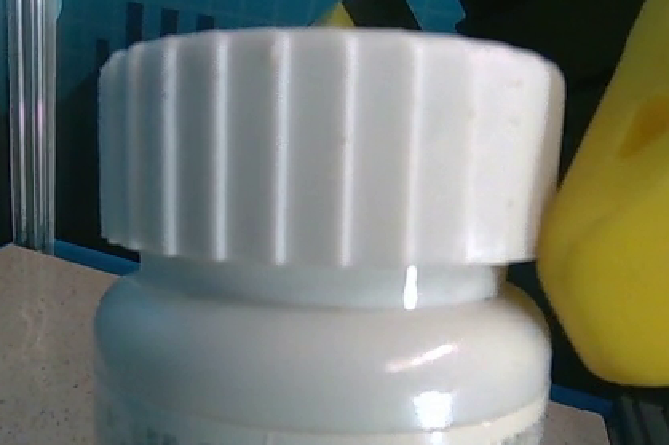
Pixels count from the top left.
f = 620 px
Prompt: Does the ribbed white cap at pixel (265, 145) surpass 3.5 cm in width? Reply YES or NO.
Response: NO.

Prompt: Figure out the length of the ribbed white cap at pixel (265, 145). Answer in centimeters. A rough figure will do. Reply in plain English.
Response: In real life, the ribbed white cap at pixel (265, 145) is about 4 cm long.

Prompt: distance from camera to the white plastic bottle at pixel (321, 361), in centimeters? A rough figure will do. Reply in plain English.
Response: From the viewpoint of this photo, the white plastic bottle at pixel (321, 361) is 5 cm away.

